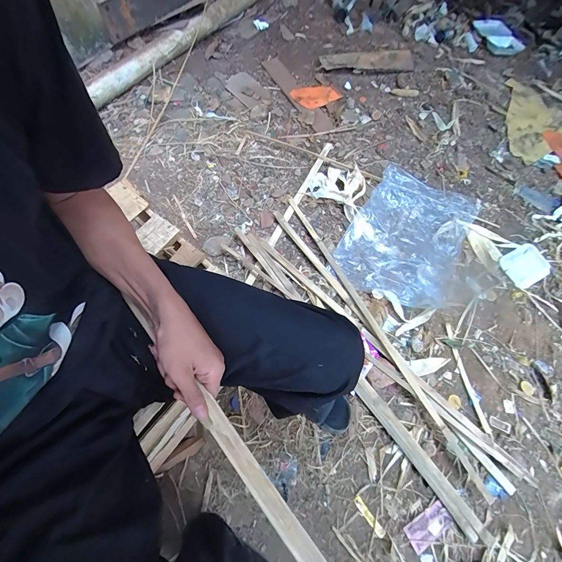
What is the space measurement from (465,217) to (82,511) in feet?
4.00

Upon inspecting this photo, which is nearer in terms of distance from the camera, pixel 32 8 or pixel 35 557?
pixel 32 8

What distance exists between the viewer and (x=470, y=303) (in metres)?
0.91

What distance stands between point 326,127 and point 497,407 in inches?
44.45

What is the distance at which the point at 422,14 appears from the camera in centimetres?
153.5

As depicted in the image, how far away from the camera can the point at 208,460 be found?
713 mm

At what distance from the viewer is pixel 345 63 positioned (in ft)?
4.27

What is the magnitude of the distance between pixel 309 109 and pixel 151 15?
79.6cm

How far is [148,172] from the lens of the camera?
106.1 cm

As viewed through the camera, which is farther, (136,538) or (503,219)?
(503,219)

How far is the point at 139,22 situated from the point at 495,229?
5.434ft

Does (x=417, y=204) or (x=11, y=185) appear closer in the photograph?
(x=11, y=185)

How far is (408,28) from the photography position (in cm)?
144.4

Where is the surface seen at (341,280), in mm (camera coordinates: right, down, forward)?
(186, -2, 916)

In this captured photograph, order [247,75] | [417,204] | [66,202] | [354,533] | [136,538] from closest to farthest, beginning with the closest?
[136,538]
[66,202]
[354,533]
[417,204]
[247,75]

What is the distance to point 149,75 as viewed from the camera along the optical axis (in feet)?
3.94

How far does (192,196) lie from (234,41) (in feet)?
2.89

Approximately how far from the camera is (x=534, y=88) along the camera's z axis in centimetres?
136.2

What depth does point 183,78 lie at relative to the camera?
1.24 meters

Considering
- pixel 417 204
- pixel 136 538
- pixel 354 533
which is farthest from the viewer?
pixel 417 204

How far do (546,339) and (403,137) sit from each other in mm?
878

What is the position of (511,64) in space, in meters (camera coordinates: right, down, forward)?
(1.114, -1.045, 1.434)

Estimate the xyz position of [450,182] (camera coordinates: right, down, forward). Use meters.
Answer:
(0.648, -0.377, 1.136)
